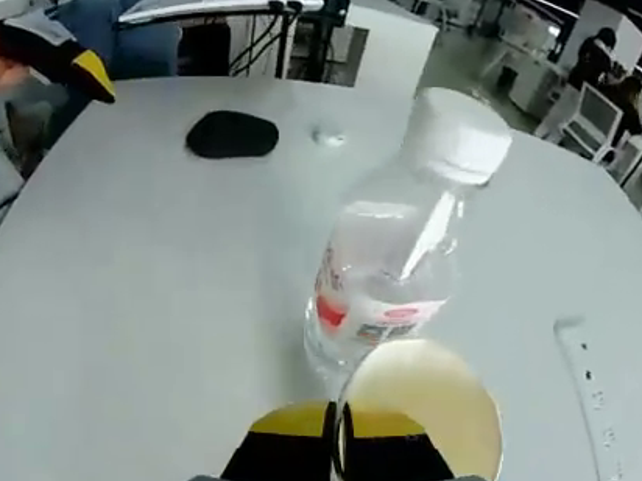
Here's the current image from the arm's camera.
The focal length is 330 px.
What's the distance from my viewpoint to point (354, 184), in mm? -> 334
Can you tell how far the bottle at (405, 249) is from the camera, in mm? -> 106
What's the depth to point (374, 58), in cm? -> 164.8
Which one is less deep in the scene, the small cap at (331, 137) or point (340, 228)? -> point (340, 228)
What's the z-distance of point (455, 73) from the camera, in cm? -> 344.8
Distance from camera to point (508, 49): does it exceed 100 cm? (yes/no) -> yes
